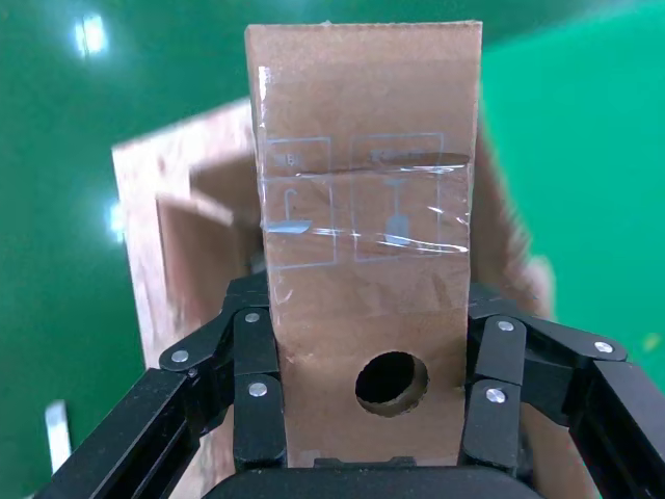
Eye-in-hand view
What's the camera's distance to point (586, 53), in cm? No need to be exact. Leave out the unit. 55
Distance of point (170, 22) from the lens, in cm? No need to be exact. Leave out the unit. 61
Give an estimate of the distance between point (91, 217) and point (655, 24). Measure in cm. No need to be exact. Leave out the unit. 73
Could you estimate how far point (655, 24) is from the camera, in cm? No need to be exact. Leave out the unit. 54
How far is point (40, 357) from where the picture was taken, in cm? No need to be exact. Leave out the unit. 59
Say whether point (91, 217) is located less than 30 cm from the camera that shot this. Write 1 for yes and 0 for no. 0
